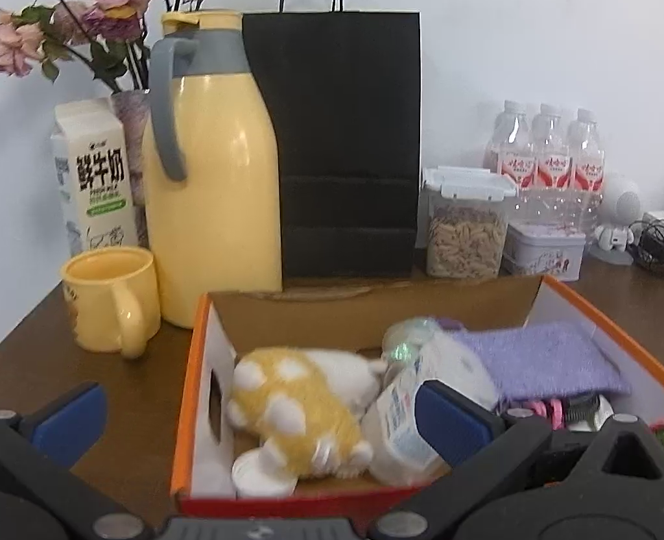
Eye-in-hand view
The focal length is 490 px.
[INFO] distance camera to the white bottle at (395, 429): 0.277m
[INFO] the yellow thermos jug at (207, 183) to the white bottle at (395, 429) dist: 0.271m
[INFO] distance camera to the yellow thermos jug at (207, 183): 0.421m
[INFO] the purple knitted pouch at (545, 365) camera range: 0.324m
